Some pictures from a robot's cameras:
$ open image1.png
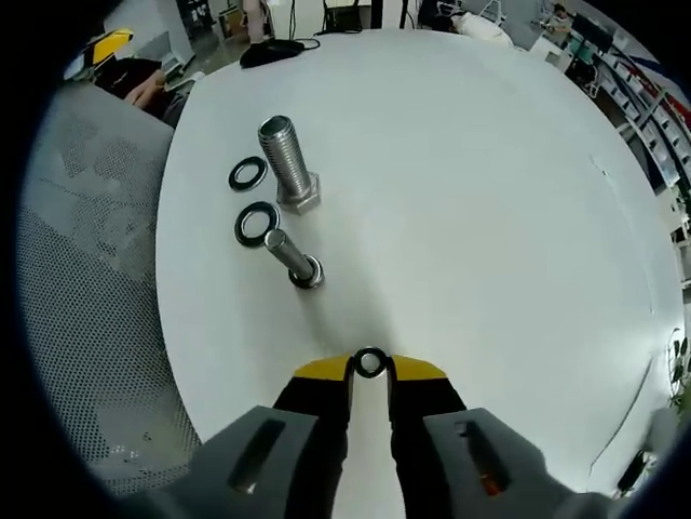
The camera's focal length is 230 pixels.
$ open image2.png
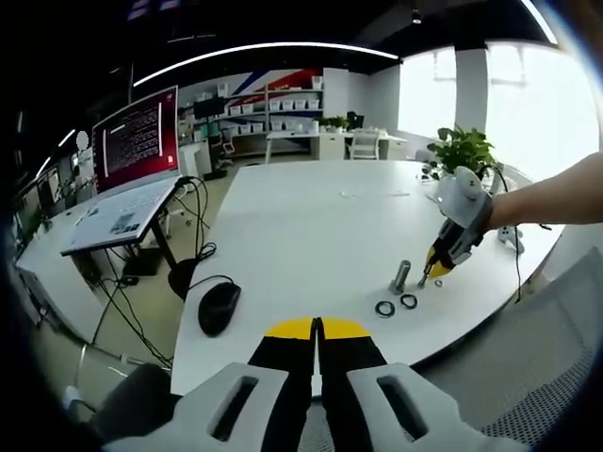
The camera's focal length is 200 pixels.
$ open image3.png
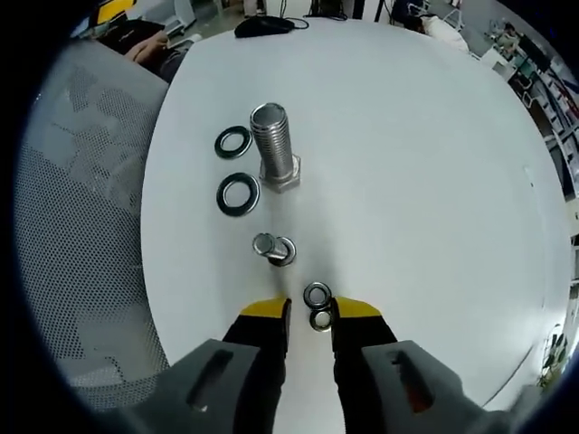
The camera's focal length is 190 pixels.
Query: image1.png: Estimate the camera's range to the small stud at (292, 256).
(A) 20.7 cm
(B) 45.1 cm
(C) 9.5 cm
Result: (C) 9.5 cm
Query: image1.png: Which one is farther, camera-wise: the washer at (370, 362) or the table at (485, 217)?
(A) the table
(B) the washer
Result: (A) the table
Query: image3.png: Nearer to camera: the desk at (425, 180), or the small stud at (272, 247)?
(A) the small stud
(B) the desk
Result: (A) the small stud
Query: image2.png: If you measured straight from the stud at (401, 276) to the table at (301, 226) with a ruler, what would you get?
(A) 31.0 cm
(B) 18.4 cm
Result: (A) 31.0 cm
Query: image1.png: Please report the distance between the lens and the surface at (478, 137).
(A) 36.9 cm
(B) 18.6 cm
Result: (B) 18.6 cm
